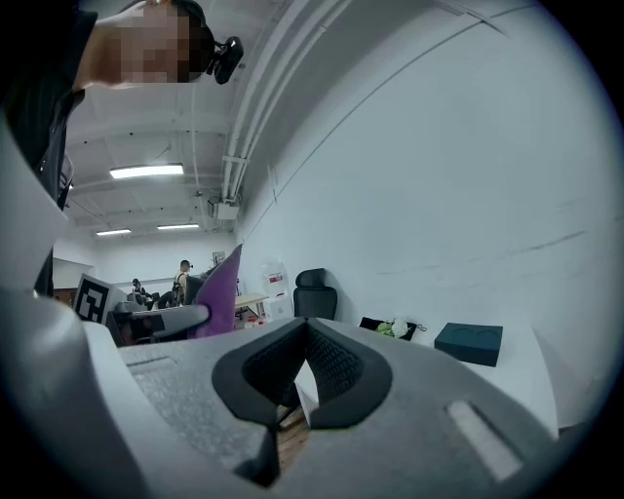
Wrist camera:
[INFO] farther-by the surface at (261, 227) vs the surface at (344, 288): 1.44 metres
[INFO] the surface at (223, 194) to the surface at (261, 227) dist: 1.09 metres
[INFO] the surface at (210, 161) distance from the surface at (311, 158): 2.58 metres
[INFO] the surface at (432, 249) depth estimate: 0.56 metres
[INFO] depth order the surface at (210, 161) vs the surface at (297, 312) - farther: The surface at (210, 161)
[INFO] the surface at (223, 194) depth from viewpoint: 2.55 metres
